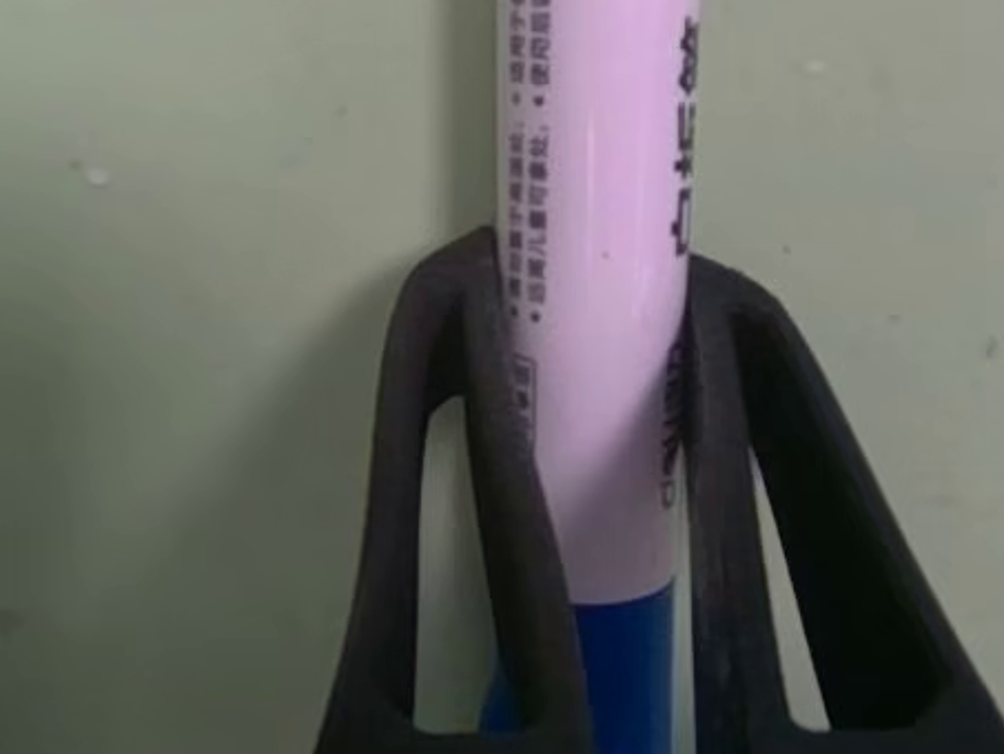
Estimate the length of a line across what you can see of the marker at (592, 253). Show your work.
Actual size: about 1.4 cm
Opposite edges: (499, 252), (687, 256)
Apparent size = sqrt((687 - 499)^2 + (256 - 252)^2) = 188 px
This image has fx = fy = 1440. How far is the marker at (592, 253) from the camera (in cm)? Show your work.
Distance from the camera = focal length * actual size / apparent size = 1440 * 1.4 / 188 = 10.7 cm
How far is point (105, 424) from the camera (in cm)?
12.9
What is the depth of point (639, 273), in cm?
10.5
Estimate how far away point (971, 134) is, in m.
0.12
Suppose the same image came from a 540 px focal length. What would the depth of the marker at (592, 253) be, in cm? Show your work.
Distance from the camera = focal length * actual size / apparent size = 540 * 1.4 / 188 = 4.0 cm
